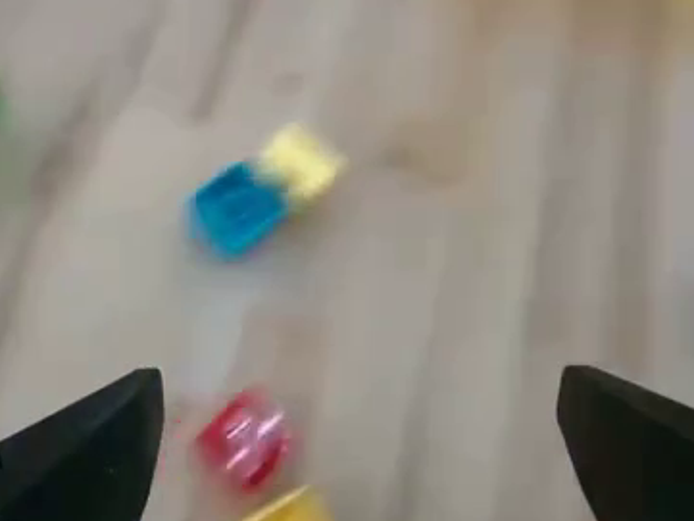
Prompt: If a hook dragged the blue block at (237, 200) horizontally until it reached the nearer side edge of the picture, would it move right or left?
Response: left

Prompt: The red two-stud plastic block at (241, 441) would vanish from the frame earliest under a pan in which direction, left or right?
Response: right

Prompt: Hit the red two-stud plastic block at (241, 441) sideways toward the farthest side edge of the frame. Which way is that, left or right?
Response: right

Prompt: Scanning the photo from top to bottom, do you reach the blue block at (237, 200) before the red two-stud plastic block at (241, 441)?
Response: yes

